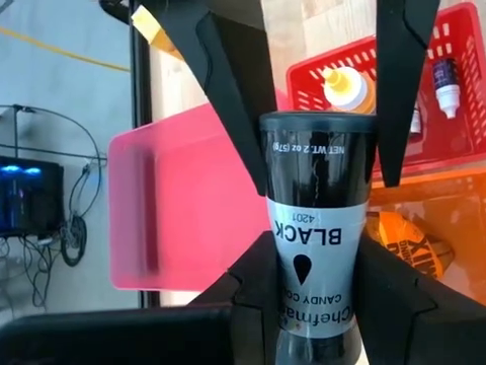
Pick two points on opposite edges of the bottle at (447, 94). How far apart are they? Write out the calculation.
Real size ≈ 4.8 cm
Edges: (442, 59), (452, 118)
Size in the image = √((452 - 442)² + (118 - 59)²) = 60 px
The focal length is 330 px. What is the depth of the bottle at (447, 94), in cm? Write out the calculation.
Depth = focal length · real size / size in the image = 330 · 4.8 / 60 = 26.4 cm
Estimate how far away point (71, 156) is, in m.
2.160
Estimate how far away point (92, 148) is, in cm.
202.3
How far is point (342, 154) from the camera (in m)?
0.078
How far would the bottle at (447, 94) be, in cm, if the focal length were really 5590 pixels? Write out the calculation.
Depth = focal length · real size / size in the image = 5590 · 4.8 / 60 = 447.2 cm
